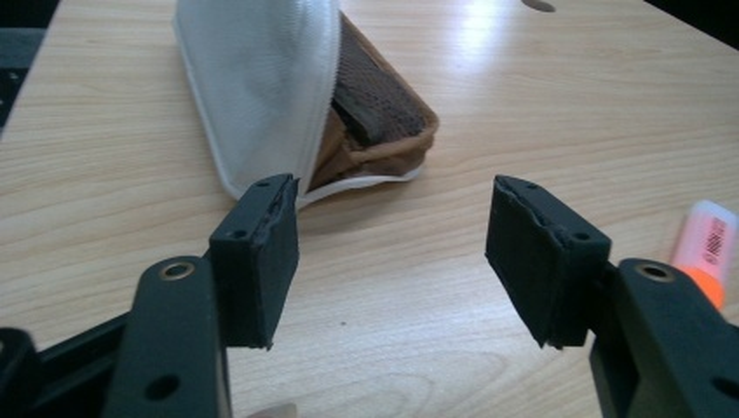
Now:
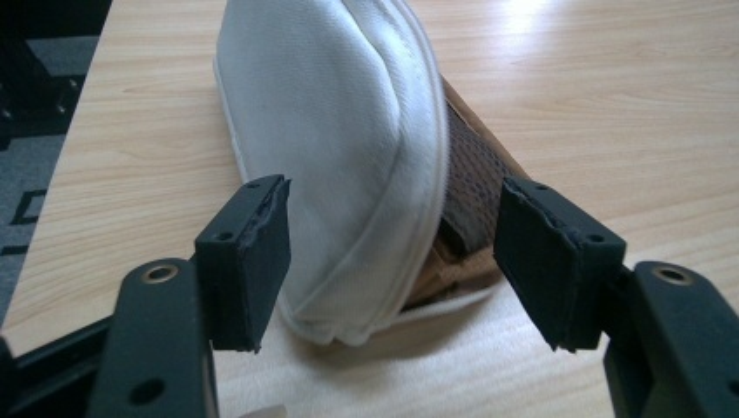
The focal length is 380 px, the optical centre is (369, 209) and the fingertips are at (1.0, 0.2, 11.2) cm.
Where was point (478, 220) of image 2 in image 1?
[377, 118]
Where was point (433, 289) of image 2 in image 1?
[342, 167]
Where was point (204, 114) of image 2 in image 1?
[163, 64]
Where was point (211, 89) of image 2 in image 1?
[170, 47]
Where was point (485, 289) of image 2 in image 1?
[392, 176]
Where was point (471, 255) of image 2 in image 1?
[374, 146]
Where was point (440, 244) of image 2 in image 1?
[347, 134]
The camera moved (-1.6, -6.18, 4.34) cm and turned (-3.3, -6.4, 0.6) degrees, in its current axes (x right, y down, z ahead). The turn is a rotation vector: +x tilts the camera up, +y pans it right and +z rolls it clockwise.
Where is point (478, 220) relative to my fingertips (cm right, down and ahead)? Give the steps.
In image 1: (377, 118)
Lens distortion: small
With the camera's turn undone = (377, 118) rotated by (3.3, 6.4, -0.6) degrees = (419, 93)
Parallax in y = 93 - 220 = -127 px
Pixels from centre = 93 - 209 = -116 px
Depth = (focal length × move down - pixels from centre × move ahead) / parallax = (380 × (-6.18) - (-116) × 4.34) / (-127) = (-2348.4 - (-503.44)) / (-127) = -1844.96 / (-127) = 14.5 cm
Right of the camera = (x - centre x) × depth / focal length = (478 - 369) × 14.5 / 380 = 4.2 cm
Down from the camera = (y - centre y) × depth / focal length = (220 - 209) × 14.5 / 380 = 0.4 cm
From the fingertips = (right, down, depth) - fingertips = (4.2, 0.4, 14.5) - (1.0, 0.2, 11.2) = (3.2, 0.2, 3.3) cm
Is that point where the fingertips would close? no
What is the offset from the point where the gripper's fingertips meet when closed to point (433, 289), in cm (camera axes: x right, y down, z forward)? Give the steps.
In image 1: (342, 167)
Lens distortion: small
With the camera's turn undone = (342, 167) rotated by (3.3, 6.4, -0.6) degrees = (384, 145)
Parallax in y = 145 - 289 = -144 px
Pixels from centre = 145 - 209 = -64 px
Depth = (focal length × move down - pixels from centre × move ahead) / parallax = (380 × (-6.18) - (-64) × 4.34) / (-144) = (-2348.4 - (-277.76)) / (-144) = -2070.64 / (-144) = 14.4 cm
Right of the camera = (x - centre x) × depth / focal length = (433 - 369) × 14.4 / 380 = 2.4 cm
Down from the camera = (y - centre y) × depth / focal length = (289 - 209) × 14.4 / 380 = 3.0 cm
From the fingertips = (right, down, depth) - fingertips = (2.4, 3.0, 14.4) - (1.0, 0.2, 11.2) = (1.4, 2.8, 3.2) cm
Is that point where the fingertips would close? no
